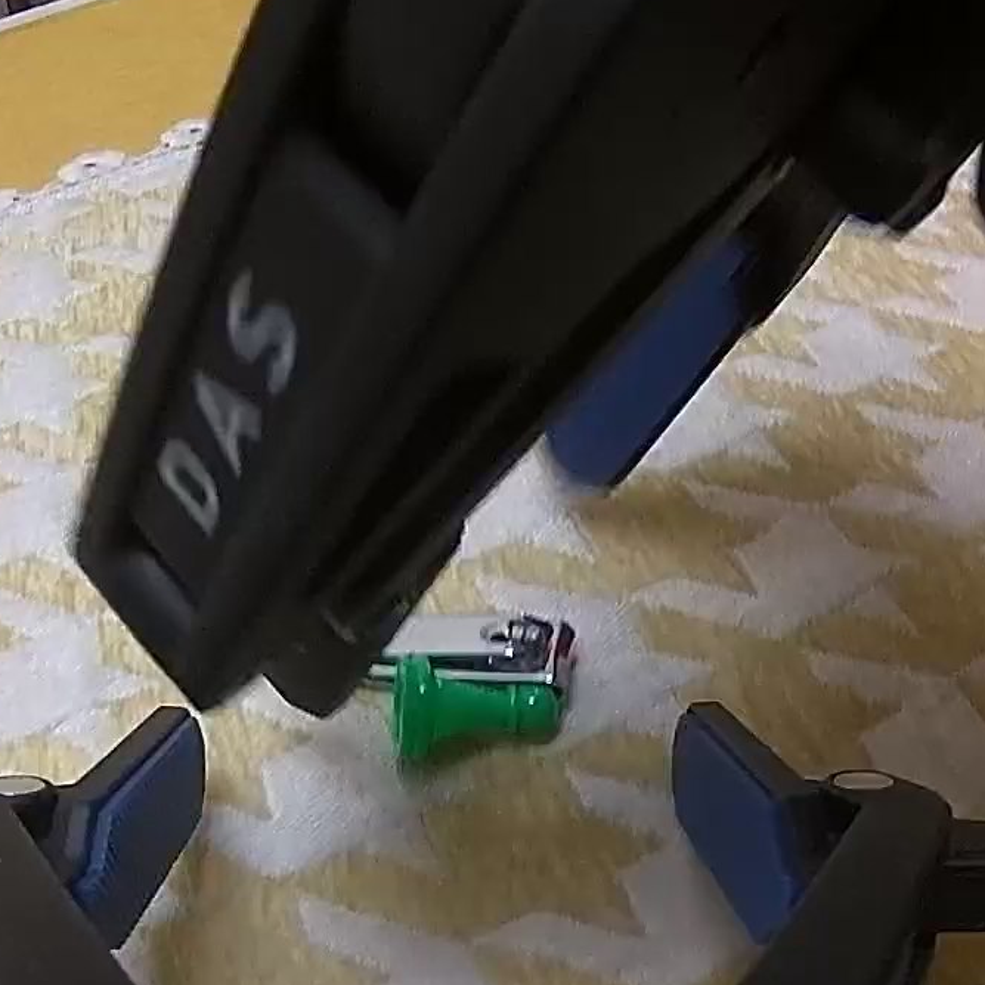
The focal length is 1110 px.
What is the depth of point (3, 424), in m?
0.240
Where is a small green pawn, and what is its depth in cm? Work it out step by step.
Pixel: (437, 716)
Opposite edges: (392, 712), (561, 712)
Apparent span = 561 − 392 = 169 px
True span ≈ 2.6 cm
Depth = focal length × true span ÷ apparent span = 1110 × 2.6 ÷ 169 = 17.1 cm
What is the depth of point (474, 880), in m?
0.154
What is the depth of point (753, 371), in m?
0.230
